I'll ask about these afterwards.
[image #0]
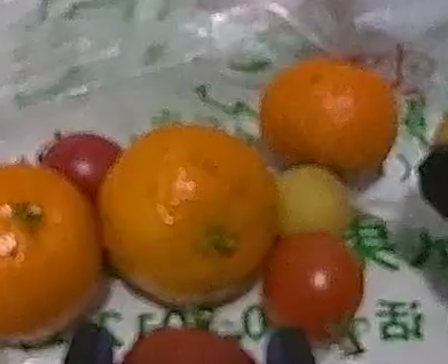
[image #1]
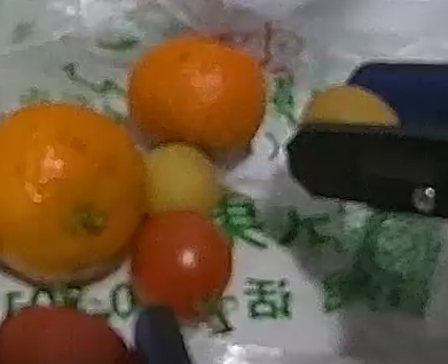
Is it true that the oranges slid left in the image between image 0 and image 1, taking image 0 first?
Yes
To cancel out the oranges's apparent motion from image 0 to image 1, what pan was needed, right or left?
Left
